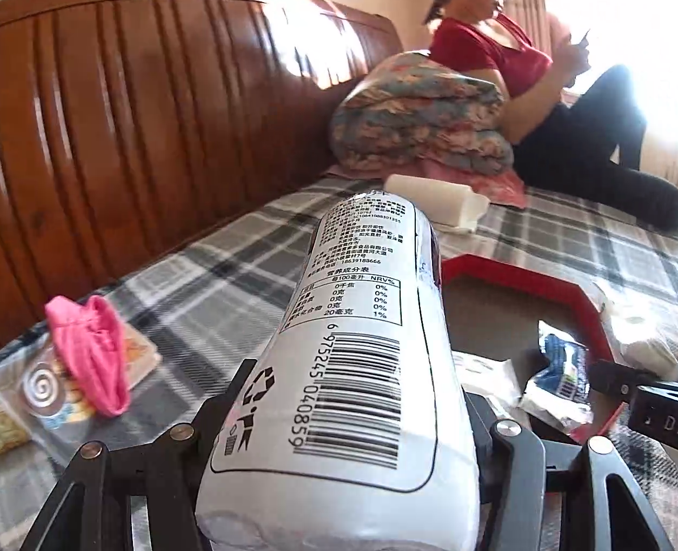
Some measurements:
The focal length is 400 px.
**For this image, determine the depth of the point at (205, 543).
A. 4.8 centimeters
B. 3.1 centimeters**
A.

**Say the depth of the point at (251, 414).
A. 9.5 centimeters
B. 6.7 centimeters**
B.

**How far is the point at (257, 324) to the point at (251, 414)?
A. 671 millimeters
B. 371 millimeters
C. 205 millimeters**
B.

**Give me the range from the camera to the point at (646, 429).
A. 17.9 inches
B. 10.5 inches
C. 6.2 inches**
C.

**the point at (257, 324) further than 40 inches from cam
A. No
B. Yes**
A.

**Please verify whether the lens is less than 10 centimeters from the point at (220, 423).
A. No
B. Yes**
B.

